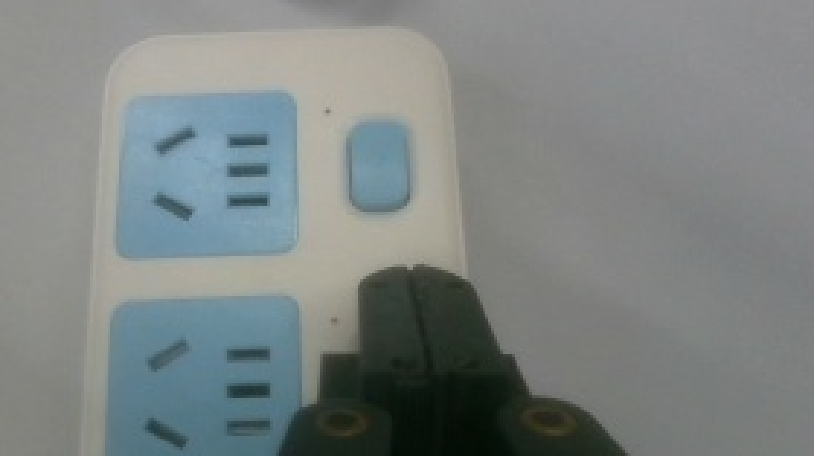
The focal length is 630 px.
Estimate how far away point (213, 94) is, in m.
0.126
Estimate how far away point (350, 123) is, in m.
0.124
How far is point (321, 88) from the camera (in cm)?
12.7
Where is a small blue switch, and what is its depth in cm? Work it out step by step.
Location: (382, 164)
Edges: (376, 120), (381, 210)
Apparent size = √((381 − 376)² + (210 − 120)²) = 90 px
True size ≈ 1.8 cm
Distance = focal length × true size ÷ apparent size = 630 × 1.8 ÷ 90 = 12.6 cm
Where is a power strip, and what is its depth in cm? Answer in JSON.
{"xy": [277, 59], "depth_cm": 12.8}
